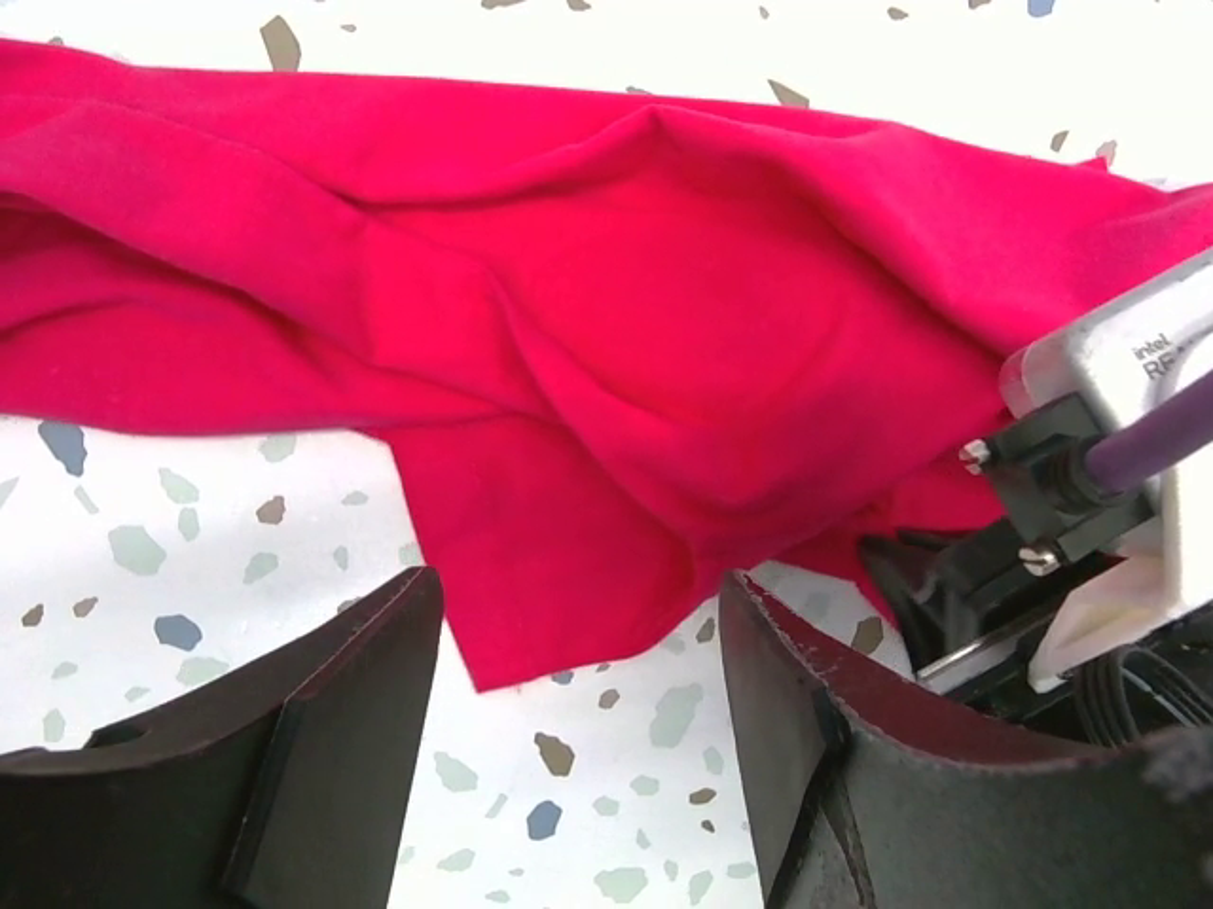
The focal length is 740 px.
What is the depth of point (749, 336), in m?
0.254
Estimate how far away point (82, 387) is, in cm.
24.2
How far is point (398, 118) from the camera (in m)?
0.242
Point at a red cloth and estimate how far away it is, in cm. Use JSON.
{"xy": [658, 341], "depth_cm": 25.4}
